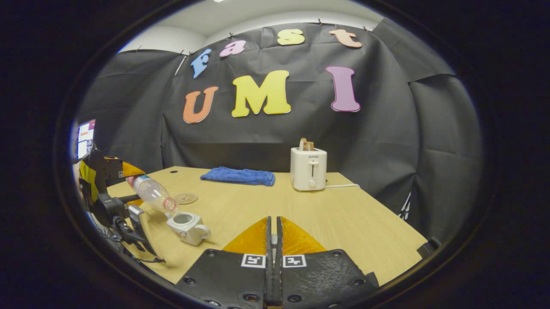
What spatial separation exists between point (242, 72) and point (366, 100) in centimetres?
77.5

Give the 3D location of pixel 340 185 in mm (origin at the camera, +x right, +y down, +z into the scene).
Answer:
(274, 132, 532)

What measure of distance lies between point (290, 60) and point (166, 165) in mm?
1304

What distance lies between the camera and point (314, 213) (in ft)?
1.100

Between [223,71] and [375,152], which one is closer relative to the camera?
[375,152]

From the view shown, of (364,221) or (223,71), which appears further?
(223,71)

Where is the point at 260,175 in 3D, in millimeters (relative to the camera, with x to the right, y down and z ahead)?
(-80, 95, 660)

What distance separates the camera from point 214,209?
34.7 cm

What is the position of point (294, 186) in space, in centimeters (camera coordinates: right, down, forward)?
(7.1, 12.4, 51.5)

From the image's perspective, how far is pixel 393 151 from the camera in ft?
1.713

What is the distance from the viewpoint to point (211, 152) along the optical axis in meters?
0.805

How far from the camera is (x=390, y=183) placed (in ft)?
1.751

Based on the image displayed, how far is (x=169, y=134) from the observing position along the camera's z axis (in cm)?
86.9

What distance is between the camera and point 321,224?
0.277 m

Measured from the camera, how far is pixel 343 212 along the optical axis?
0.319 metres

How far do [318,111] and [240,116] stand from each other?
440mm

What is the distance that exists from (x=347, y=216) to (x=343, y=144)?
0.460m

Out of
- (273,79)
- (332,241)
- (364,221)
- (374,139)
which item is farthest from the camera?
(273,79)

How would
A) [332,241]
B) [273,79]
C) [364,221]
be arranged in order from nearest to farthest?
[332,241] < [364,221] < [273,79]

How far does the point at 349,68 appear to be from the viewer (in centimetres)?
51.4

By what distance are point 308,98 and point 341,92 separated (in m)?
0.179

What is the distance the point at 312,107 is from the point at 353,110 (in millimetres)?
210

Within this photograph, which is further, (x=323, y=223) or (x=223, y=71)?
(x=223, y=71)
